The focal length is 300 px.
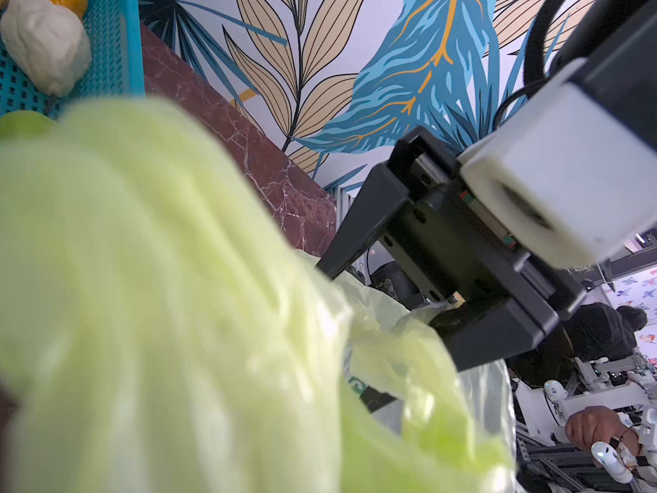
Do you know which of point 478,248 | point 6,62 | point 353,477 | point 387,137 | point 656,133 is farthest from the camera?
point 387,137

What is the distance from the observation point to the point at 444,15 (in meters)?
0.50

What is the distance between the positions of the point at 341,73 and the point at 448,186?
0.51m

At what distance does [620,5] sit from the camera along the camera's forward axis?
0.12 meters

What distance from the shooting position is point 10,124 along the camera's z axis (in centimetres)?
21.9

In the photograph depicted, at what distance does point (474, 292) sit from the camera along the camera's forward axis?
153mm

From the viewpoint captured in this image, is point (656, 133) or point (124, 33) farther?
point (124, 33)

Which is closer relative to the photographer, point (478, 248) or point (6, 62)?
point (478, 248)

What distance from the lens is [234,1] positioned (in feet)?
1.62

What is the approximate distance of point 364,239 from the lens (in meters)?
0.14

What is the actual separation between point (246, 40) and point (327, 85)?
0.17 m

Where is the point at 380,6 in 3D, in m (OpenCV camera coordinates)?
(0.084, -0.372, 0.496)

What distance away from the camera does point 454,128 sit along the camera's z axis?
647 mm

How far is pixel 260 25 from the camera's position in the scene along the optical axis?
1.695 ft

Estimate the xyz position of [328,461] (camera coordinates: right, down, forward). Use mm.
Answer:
(0, 46, 70)

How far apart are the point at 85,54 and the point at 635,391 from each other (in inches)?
51.02

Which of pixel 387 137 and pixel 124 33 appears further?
pixel 387 137

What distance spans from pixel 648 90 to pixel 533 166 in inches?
0.80

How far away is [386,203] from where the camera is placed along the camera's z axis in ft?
0.46

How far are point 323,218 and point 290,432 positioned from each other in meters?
0.58

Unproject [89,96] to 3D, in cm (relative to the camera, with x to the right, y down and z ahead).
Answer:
(-26.7, -15.7, 31.4)

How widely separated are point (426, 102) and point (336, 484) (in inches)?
25.82

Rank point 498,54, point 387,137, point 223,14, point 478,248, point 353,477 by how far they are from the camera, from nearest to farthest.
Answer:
point 353,477, point 478,248, point 223,14, point 498,54, point 387,137
